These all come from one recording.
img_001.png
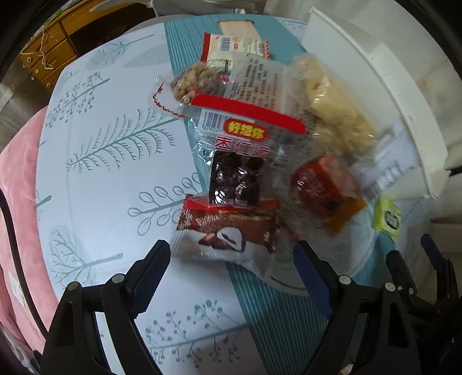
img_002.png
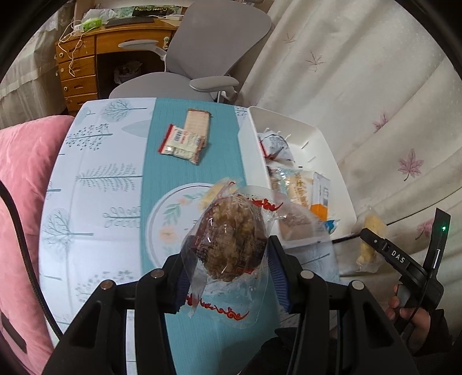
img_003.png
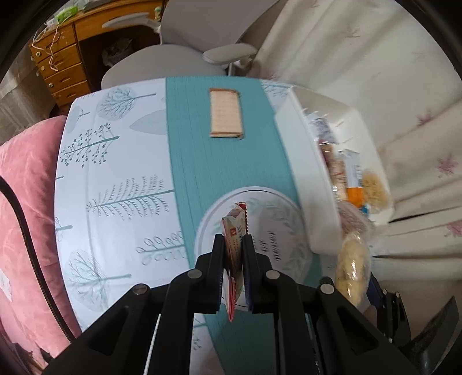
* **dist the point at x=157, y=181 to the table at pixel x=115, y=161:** 8.1 cm.
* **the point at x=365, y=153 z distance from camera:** 34.7 cm.
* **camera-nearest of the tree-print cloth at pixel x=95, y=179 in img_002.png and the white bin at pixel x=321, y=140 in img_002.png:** The tree-print cloth.
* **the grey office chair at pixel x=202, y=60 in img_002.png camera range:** 63.3 cm.
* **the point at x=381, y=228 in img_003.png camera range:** 29.3 cm.
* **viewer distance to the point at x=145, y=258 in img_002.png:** 24.8 cm.
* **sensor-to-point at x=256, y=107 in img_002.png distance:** 37.5 cm.
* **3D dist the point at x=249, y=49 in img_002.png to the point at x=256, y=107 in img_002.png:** 40.9 cm.
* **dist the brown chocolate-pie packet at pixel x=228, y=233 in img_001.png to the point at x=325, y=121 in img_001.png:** 12.0 cm.
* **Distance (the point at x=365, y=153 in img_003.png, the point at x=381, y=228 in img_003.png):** 19.2 cm.
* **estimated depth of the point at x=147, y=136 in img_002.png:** 34.6 cm.
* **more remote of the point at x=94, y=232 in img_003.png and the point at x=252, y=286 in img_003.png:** The point at x=94, y=232 in img_003.png.
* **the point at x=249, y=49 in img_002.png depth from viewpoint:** 52.6 cm.
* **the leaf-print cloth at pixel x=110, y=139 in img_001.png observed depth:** 14.7 cm.
